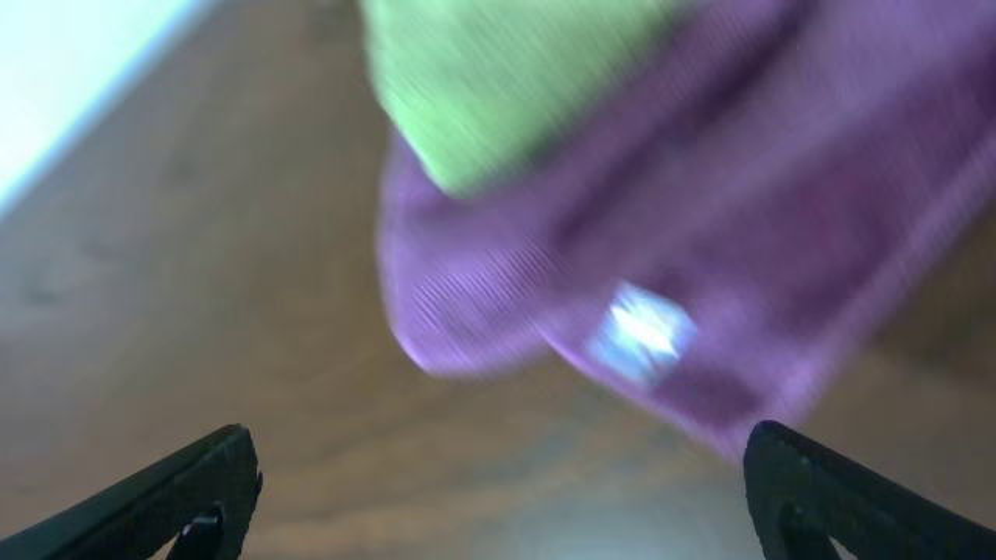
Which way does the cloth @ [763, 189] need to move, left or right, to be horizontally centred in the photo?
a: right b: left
b

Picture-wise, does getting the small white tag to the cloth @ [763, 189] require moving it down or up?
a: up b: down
a

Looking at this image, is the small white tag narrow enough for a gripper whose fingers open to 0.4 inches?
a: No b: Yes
a

